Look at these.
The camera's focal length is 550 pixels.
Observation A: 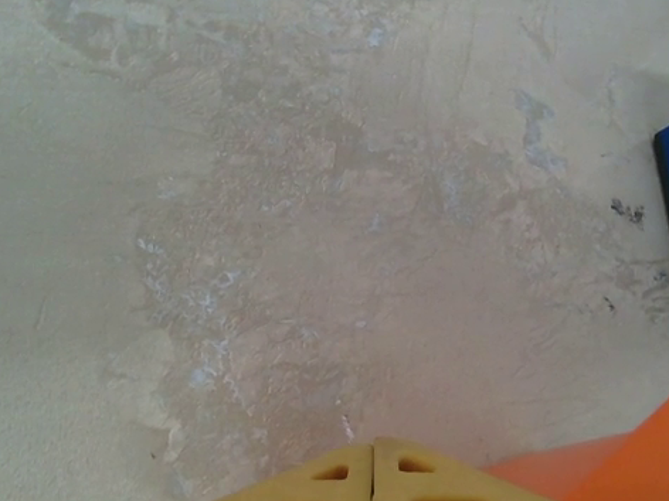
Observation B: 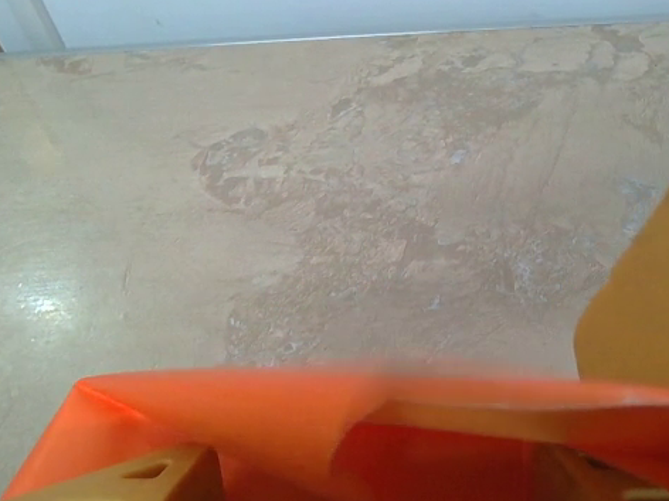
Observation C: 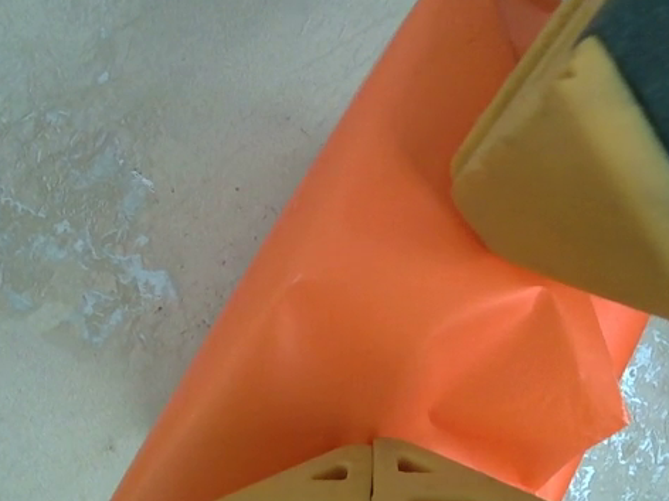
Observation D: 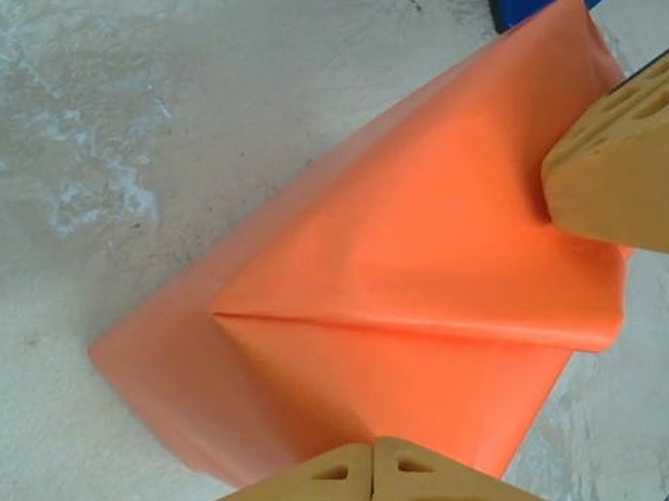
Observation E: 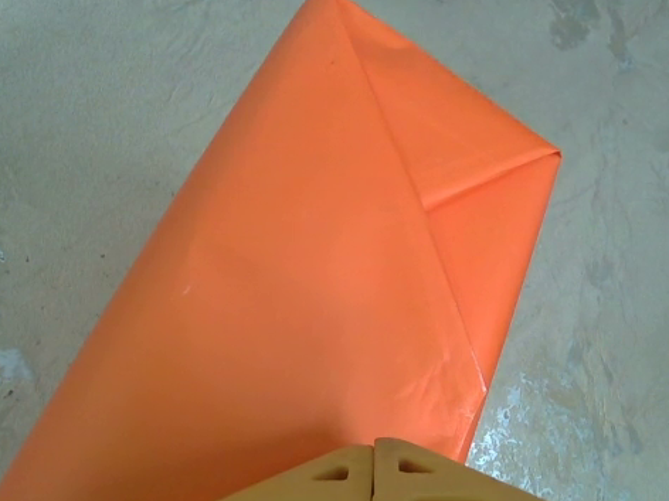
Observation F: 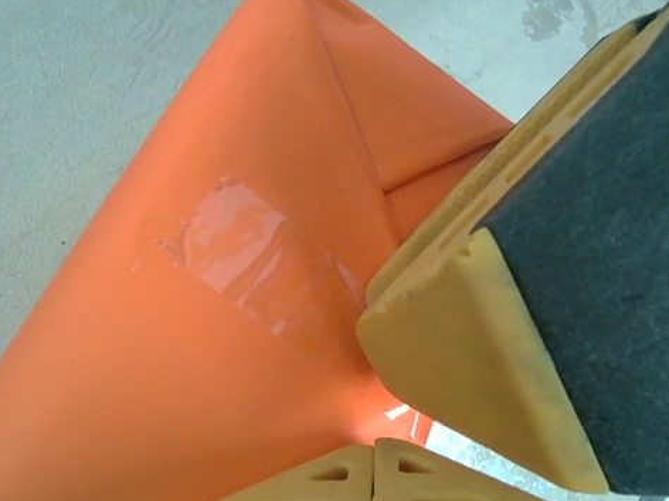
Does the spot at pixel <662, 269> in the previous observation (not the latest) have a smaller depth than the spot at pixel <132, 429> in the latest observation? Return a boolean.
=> False
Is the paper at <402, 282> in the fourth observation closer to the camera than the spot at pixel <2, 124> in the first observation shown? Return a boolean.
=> True
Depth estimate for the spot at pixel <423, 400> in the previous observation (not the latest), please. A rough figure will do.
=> About 10cm.
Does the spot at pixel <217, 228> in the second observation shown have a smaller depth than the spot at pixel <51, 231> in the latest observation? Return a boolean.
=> False
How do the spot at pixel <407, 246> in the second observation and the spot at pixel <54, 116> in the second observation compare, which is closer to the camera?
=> The spot at pixel <407, 246> in the second observation.
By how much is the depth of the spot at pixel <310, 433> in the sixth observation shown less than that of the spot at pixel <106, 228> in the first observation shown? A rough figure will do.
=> 13cm.
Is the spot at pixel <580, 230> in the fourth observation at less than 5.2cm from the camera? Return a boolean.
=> False
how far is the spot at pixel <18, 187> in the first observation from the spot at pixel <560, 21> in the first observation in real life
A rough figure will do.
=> About 36cm.
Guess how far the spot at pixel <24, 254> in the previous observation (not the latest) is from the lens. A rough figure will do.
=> About 22cm.
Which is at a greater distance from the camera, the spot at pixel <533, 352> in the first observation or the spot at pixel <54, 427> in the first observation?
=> The spot at pixel <533, 352> in the first observation.
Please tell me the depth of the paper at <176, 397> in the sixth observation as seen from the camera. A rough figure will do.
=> About 8cm.
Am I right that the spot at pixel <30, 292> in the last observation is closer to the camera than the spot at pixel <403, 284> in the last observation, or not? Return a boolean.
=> False
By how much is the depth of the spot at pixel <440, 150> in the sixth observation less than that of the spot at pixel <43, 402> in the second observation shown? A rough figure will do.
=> 16cm.
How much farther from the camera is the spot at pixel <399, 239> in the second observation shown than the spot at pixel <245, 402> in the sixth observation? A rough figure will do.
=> 24cm.
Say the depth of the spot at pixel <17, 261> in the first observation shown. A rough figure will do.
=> About 21cm.
